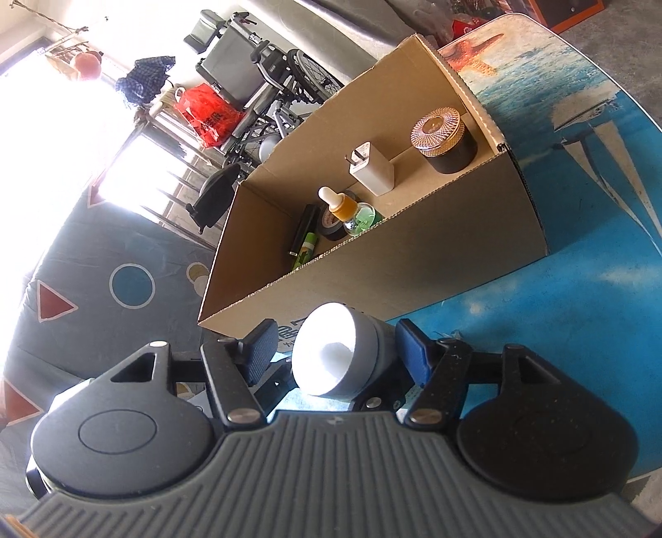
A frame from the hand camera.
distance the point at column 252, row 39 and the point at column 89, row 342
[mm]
roughly 1724 mm
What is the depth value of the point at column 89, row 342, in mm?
roughly 944 mm
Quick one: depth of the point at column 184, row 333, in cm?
roughly 130.7 cm
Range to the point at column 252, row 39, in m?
roughly 1.389 m
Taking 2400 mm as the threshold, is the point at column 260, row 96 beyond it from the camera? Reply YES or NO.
NO
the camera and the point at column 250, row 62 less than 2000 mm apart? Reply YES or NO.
YES
